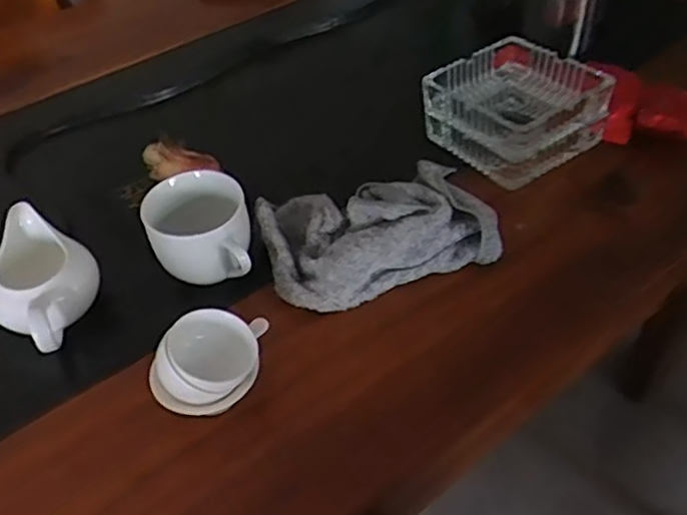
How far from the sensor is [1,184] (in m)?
0.615

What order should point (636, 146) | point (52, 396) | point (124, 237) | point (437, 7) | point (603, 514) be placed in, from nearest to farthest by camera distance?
1. point (52, 396)
2. point (124, 237)
3. point (636, 146)
4. point (437, 7)
5. point (603, 514)

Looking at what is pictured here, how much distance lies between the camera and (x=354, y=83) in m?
0.637

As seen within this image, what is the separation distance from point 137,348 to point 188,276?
0.213 ft

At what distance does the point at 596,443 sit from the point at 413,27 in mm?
823

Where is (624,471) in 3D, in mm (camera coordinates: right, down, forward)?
(528, 402, 1232)

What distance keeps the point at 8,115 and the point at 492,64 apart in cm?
49.7

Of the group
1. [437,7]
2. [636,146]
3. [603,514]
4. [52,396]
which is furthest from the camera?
[603,514]

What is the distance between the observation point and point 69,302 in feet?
1.558

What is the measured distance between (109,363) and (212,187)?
0.150m

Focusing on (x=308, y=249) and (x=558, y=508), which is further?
(x=558, y=508)

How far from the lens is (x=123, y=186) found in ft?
1.998

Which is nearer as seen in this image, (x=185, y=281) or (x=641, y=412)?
(x=185, y=281)

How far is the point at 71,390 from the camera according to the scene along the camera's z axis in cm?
47.3

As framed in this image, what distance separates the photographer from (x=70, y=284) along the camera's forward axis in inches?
18.75

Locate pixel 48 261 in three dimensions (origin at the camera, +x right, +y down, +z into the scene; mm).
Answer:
(-213, 3, 474)

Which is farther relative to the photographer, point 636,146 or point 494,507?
point 494,507

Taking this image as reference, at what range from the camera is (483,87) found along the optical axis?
626 mm

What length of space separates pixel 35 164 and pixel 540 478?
90.4cm

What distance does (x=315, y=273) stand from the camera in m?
0.481

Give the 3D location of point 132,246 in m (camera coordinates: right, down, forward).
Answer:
(-0.176, -0.009, 0.547)

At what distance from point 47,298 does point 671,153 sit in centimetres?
54.7

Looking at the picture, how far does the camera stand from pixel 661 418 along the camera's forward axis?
1139 mm
